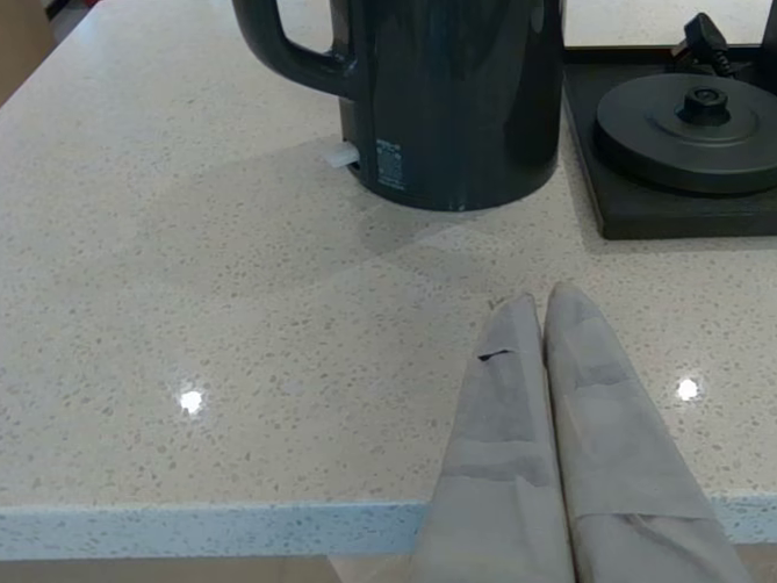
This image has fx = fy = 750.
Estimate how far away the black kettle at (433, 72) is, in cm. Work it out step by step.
True span ~ 16.5 cm
Edge pixels: (275, 72), (561, 72)
Span in the image = 561 - 275 = 286 px
Depth = focal length * true span / span in the image = 750 * 16.5 / 286 = 43.3 cm
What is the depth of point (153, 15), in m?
0.689
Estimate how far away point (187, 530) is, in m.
0.319
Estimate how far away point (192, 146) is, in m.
0.519
